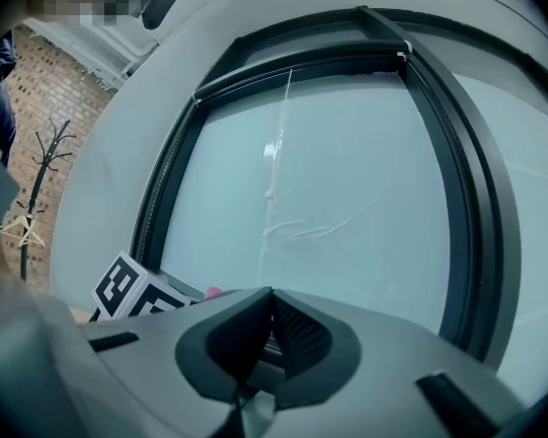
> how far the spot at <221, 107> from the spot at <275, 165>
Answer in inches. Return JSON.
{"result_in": 17.9}
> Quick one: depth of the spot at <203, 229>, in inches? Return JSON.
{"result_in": 16.6}
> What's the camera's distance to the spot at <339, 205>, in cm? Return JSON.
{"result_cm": 29.7}
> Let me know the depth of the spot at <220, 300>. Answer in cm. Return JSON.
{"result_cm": 8.3}
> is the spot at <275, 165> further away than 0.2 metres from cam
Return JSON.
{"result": true}
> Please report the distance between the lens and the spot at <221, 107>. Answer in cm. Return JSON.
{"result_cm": 55.6}
